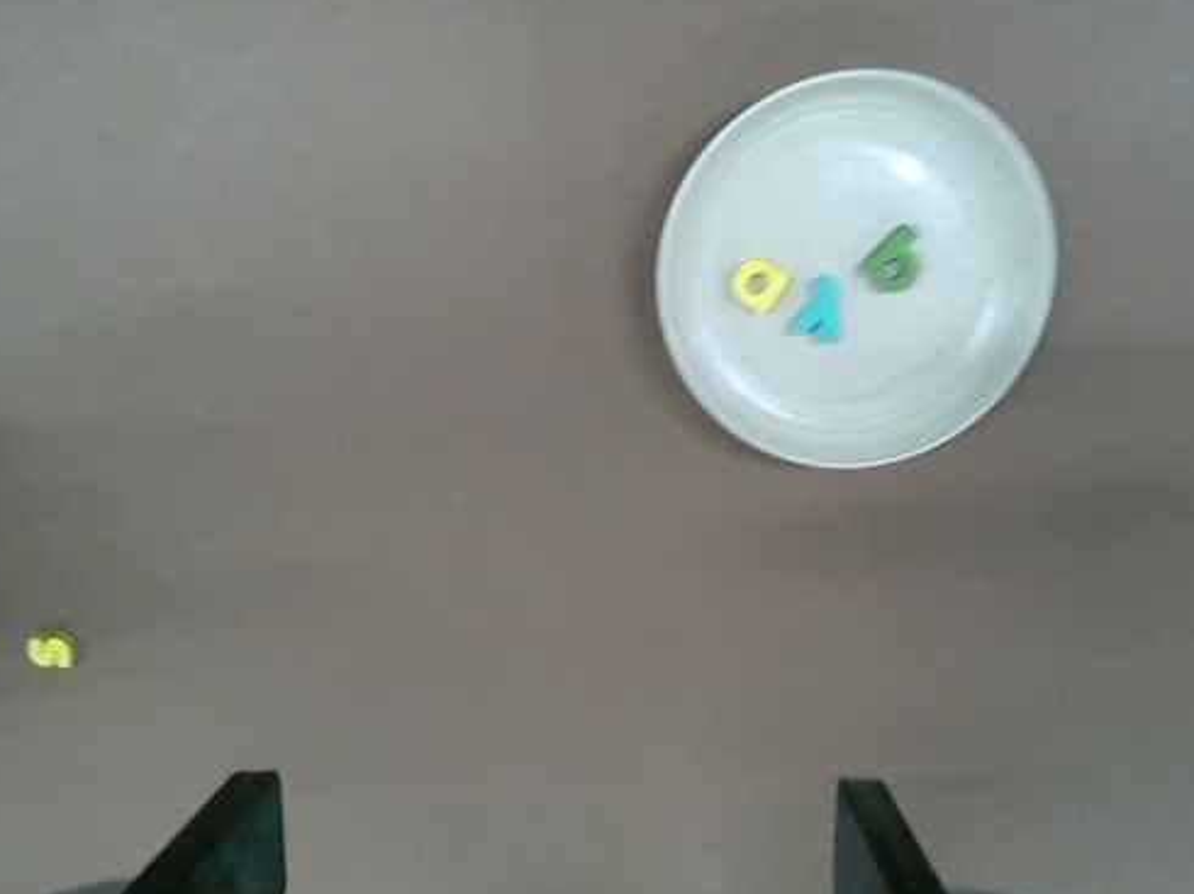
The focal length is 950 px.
Quick check: width of the plate at column 858, row 252? Use inches.
About 7.8 in.
Give me the depth of the plate at column 858, row 252. Use inches.
About 19.2 in.
